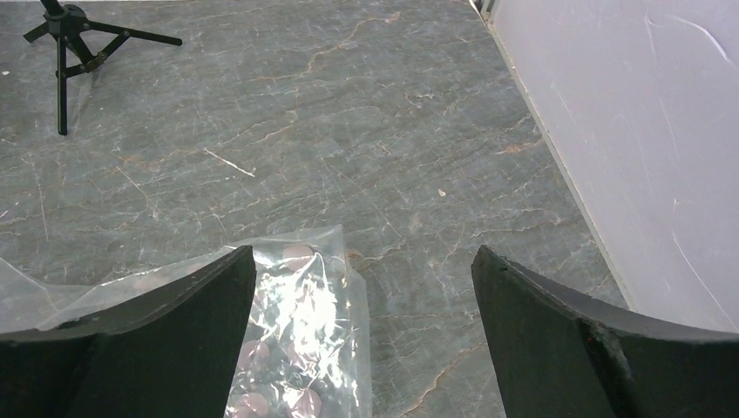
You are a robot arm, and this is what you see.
Which object, the spot at (258,300) or the spot at (188,193), has more distance to the camera?
Answer:
spot at (188,193)
Which object, the spot at (76,94) or the spot at (141,390), has more distance to the camera?
Answer:
spot at (76,94)
Which object, the spot at (317,306) or the spot at (399,158), has more distance to the camera?
Answer:
spot at (399,158)
Depth estimate for the spot at (393,89), please. (Unit: cm)
Answer:
48.3
